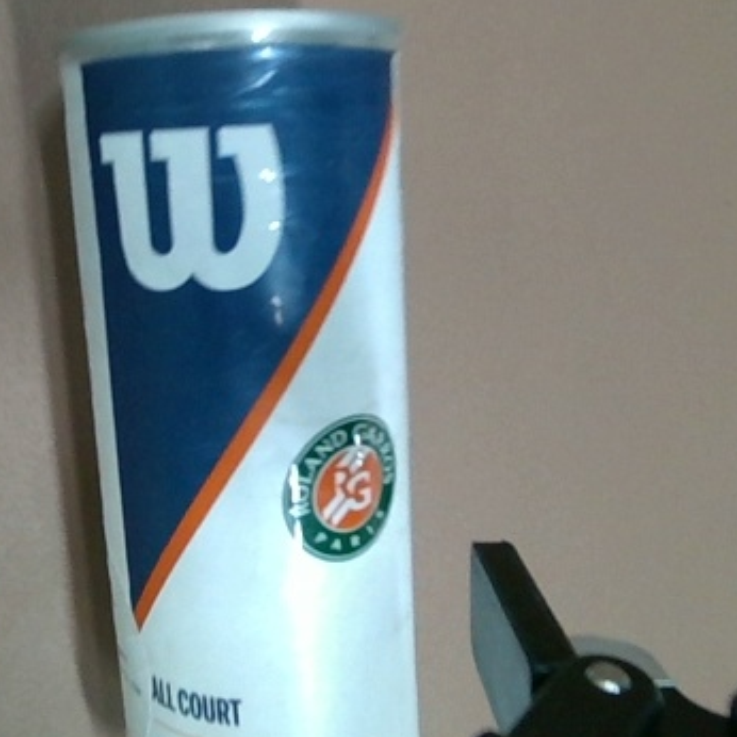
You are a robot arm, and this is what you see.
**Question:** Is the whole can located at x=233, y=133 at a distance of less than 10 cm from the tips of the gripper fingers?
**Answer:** yes

